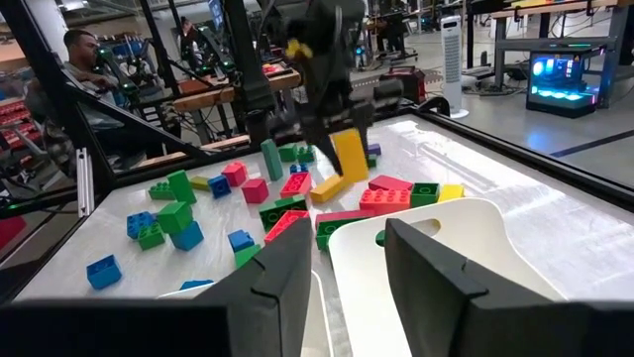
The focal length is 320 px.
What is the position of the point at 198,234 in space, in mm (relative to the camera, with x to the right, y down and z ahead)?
(-170, 81, 463)

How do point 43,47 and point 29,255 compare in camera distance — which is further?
point 29,255

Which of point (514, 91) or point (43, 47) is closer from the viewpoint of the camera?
point (43, 47)

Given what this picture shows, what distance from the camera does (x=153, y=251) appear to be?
0.47 m

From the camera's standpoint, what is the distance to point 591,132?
8.527 ft

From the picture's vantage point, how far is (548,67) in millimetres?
3043

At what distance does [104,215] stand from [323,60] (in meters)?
0.54

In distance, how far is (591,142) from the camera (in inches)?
96.91

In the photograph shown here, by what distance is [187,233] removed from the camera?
17.50 inches

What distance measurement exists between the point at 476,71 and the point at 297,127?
428.9cm

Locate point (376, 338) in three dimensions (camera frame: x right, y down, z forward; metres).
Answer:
(0.048, 0.128, 0.255)

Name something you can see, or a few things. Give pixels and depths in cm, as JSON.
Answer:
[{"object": "yellow block", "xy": [350, 154], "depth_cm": 39.2}]

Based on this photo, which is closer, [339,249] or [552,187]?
[339,249]

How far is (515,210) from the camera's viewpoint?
0.36 m

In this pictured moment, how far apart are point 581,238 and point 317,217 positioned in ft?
0.92

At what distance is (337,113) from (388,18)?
4.46 m

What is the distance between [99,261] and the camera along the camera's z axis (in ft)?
1.38

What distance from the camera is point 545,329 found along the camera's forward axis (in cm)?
4.0
